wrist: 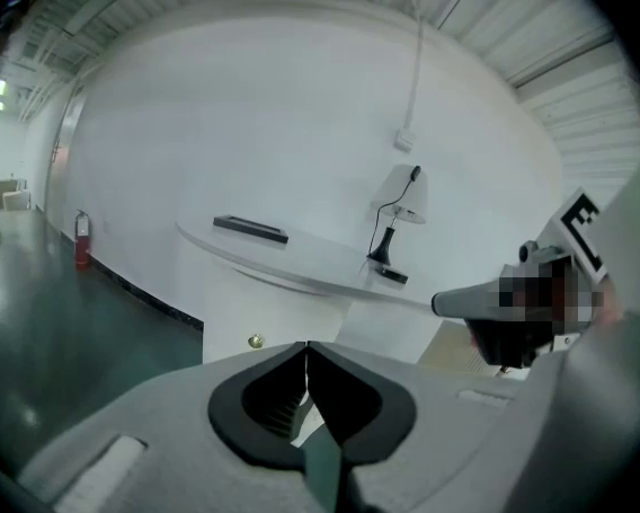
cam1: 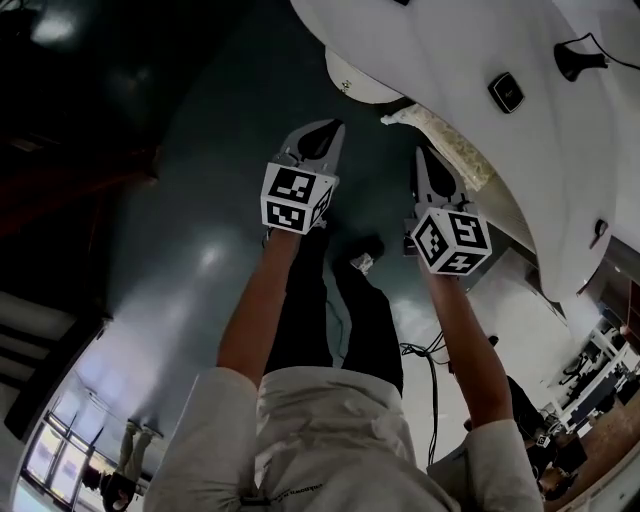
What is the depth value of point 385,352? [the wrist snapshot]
The depth is 34.2 inches.
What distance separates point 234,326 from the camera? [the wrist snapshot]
Approximately 10.9 inches.
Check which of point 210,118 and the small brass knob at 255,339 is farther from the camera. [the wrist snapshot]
Farther: point 210,118
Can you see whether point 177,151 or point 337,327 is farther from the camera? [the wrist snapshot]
My answer is point 177,151.
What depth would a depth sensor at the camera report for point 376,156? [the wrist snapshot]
Maybe 28.4 inches.
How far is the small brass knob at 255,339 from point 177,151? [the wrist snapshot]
The distance is about 41.3 inches.
